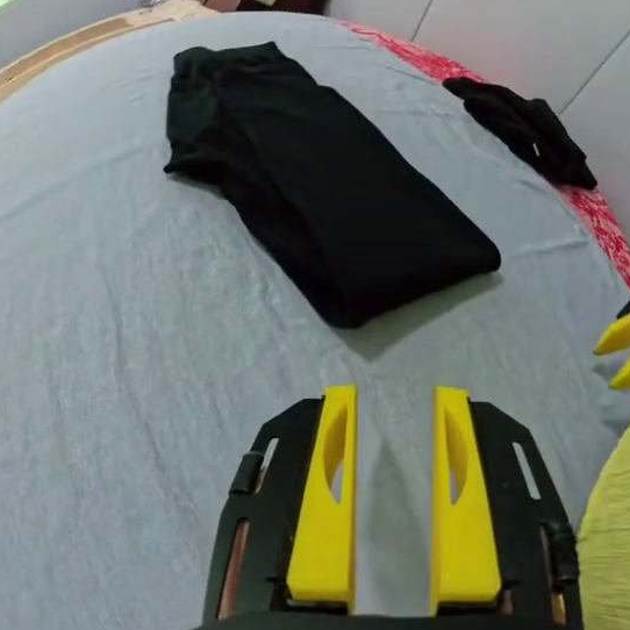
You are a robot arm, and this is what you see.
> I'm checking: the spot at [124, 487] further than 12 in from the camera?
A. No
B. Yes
A.
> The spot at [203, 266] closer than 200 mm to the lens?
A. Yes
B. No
B.
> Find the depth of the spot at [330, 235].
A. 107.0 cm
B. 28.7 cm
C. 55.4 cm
B.
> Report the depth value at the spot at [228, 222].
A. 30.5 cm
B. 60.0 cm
A.
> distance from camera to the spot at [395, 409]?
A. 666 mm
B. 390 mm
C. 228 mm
C.
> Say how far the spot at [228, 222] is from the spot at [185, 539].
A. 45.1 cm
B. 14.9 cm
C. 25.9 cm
C.
